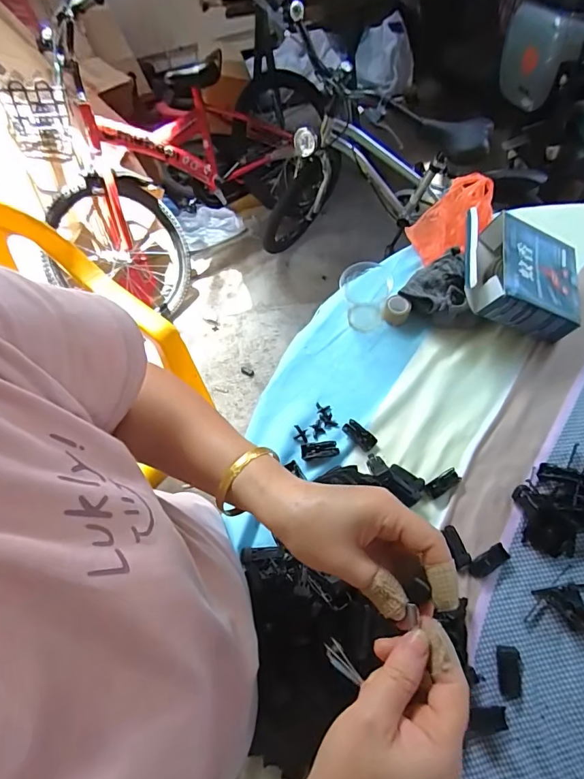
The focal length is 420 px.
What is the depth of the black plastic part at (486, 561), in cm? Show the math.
Edges: (469, 576), (506, 550)
Real size ~ 5.2 cm
Size in the image = sqrt((506 - 469)**2 + (576 - 550)**2) = 45 px
Depth = focal length * real size / size in the image = 420 * 5.2 / 45 = 48.5 cm
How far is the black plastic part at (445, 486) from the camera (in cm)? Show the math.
Edges: (426, 494), (458, 475)
Real size ~ 4.6 cm
Size in the image = sqrt((458 - 426)**2 + (494 - 475)**2) = 37 px
Depth = focal length * real size / size in the image = 420 * 4.6 / 37 = 52.2 cm
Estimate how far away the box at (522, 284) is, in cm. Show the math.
Edges: (470, 209), (575, 329)
Real size ~ 22.2 cm
Size in the image = sqrt((575 - 470)**2 + (329 - 209)**2) = 159 px
Depth = focal length * real size / size in the image = 420 * 22.2 / 159 = 58.6 cm
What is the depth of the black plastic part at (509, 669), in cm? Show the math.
Edges: (507, 645), (512, 700)
Real size ~ 5.8 cm
Size in the image = sqrt((512 - 507)**2 + (700 - 645)**2) = 55 px
Depth = focal length * real size / size in the image = 420 * 5.8 / 55 = 44.3 cm
